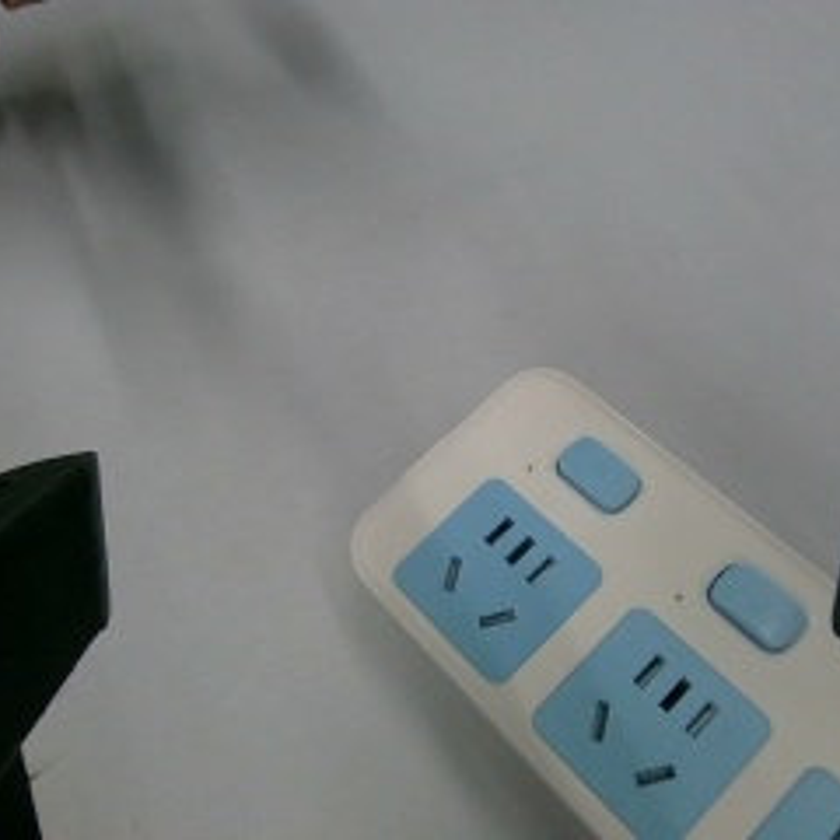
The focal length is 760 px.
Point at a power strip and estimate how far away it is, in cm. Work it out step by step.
Position in the image: (607, 603)
Edges: (565, 797), (815, 567)
Apparent size = √((815 - 565)² + (797 - 567)²) = 340 px
True size ≈ 7.0 cm
Distance = focal length × true size / apparent size = 760 × 7.0 / 340 = 15.6 cm
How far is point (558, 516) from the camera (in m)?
0.172
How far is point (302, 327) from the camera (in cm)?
24.1
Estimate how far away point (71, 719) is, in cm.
19.8
